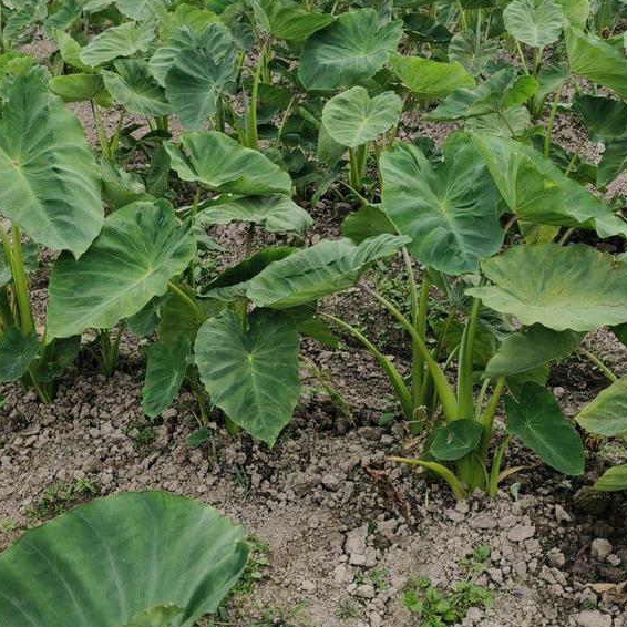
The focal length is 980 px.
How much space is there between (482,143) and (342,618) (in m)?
0.90

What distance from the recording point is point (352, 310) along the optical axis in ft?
8.89

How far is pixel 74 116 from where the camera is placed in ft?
7.00

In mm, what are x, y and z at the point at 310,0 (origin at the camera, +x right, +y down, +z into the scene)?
(-12, -1351, 4207)

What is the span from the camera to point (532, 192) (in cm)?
165

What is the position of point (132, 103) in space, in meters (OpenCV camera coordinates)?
(-0.48, -0.56, 2.61)

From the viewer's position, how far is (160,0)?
143 inches

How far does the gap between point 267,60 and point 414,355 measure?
58.7 inches

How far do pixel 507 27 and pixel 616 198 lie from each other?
22.4 inches

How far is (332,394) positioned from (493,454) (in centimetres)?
38

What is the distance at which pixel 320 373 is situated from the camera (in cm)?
233

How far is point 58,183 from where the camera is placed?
2.02m

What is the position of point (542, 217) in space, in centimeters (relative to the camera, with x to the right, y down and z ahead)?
(40, -17, 172)

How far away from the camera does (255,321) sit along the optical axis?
1950mm

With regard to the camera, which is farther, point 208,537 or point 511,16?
point 511,16

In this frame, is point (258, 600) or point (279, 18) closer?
point (258, 600)

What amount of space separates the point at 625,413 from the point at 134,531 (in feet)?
2.55

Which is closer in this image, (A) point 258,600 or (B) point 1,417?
(A) point 258,600

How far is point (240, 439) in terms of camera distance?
2231 millimetres

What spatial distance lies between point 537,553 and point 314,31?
1613 mm

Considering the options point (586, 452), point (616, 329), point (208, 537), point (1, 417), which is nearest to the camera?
point (208, 537)

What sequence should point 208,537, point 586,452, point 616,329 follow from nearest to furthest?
point 208,537, point 616,329, point 586,452

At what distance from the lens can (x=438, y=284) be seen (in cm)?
188
